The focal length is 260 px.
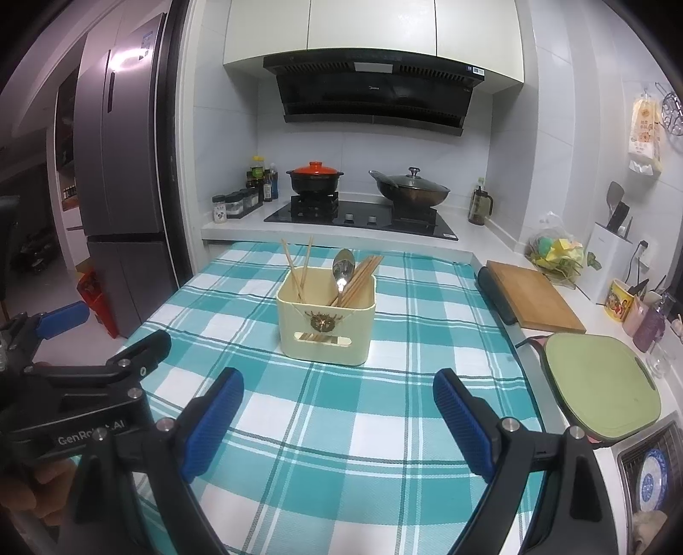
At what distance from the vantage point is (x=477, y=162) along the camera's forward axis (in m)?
1.100

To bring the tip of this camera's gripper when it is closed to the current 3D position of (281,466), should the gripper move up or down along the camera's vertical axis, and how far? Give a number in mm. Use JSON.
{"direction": "down", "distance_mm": 190}

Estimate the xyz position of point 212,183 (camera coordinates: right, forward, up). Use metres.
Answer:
(-0.520, 0.940, 0.468)

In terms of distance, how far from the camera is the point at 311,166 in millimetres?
1032

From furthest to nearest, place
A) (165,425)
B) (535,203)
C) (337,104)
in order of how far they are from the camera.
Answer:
1. (337,104)
2. (535,203)
3. (165,425)

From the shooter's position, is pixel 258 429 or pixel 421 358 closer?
pixel 258 429

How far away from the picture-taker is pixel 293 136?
120.1cm

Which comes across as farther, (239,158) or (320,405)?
(239,158)

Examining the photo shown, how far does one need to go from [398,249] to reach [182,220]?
80.1 centimetres

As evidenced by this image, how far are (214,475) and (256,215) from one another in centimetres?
100.4

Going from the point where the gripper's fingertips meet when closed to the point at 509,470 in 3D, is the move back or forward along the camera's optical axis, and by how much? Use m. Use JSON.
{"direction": "back", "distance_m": 0.076}

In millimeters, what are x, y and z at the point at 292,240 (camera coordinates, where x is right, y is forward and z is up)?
(-155, 896, 192)

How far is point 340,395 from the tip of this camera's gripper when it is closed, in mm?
299

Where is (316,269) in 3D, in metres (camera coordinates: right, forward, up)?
(-0.039, 0.503, 0.050)

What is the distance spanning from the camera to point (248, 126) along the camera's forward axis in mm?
1098

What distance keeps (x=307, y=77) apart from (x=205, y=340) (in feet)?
3.685

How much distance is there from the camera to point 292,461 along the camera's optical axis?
29.7 centimetres

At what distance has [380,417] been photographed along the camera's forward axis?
0.366 metres

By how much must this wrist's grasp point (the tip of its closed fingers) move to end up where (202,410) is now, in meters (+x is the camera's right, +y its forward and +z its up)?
(-0.052, -0.046, -0.007)

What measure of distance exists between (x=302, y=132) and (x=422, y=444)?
1412 mm

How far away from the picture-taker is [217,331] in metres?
0.511

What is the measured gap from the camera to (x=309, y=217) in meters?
1.019

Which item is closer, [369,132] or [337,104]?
[337,104]

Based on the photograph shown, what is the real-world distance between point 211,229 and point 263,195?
0.433 meters

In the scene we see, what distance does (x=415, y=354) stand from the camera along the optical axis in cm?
48.1

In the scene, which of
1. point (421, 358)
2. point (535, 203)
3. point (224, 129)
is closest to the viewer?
point (421, 358)

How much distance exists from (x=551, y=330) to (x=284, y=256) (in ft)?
2.562
